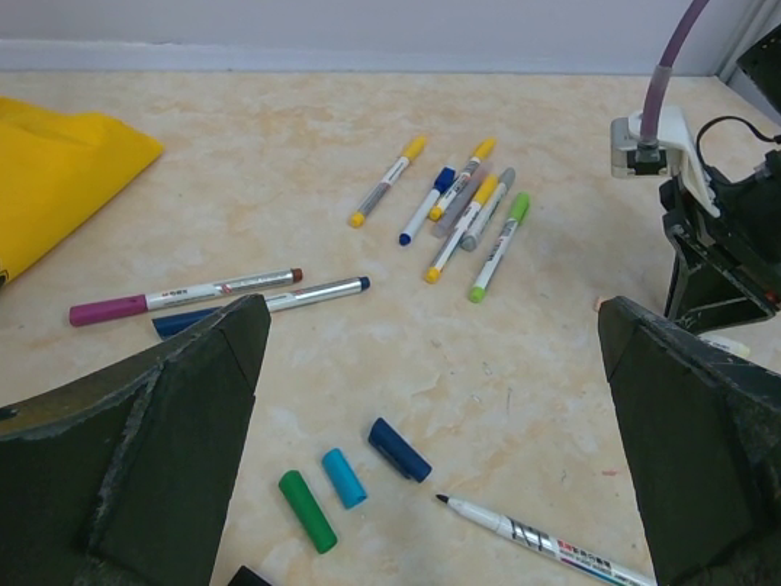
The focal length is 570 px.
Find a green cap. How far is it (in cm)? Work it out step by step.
Pixel: (293, 485)
Opposite edges: (285, 473), (329, 548)
Size in the image = √((329 − 285)² + (548 − 473)²) = 87 px
Actual size ≈ 4.2 cm
Depth = focal length × actual size ÷ size in the image = 570 × 4.2 ÷ 87 = 27.5 cm
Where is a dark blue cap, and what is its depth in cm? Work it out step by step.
Pixel: (386, 441)
Opposite edges: (371, 426), (423, 478)
Size in the image = √((423 − 371)² + (478 − 426)²) = 74 px
Actual size ≈ 4.0 cm
Depth = focal length × actual size ÷ size in the image = 570 × 4.0 ÷ 74 = 30.8 cm
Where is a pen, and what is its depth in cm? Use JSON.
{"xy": [86, 314], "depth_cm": 33.6}
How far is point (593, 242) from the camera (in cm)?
50.5
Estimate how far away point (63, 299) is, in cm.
35.0
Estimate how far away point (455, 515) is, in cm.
30.7
